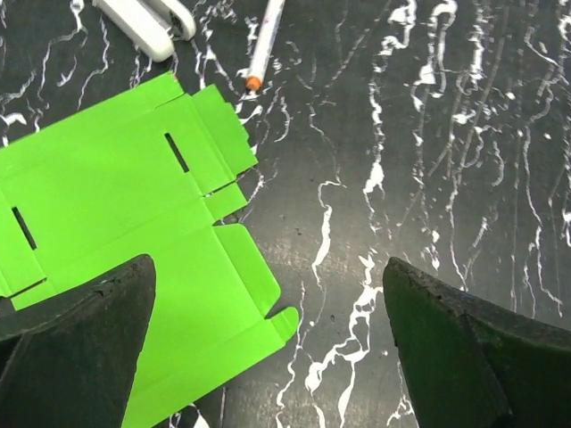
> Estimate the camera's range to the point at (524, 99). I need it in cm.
roughly 35.3 cm
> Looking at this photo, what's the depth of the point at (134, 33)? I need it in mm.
roughly 292 mm
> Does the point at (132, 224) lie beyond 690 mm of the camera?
no
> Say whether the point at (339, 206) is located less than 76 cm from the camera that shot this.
yes
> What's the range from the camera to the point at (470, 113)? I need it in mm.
roughly 343 mm
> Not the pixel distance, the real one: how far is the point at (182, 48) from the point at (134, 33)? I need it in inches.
roughly 1.6 in
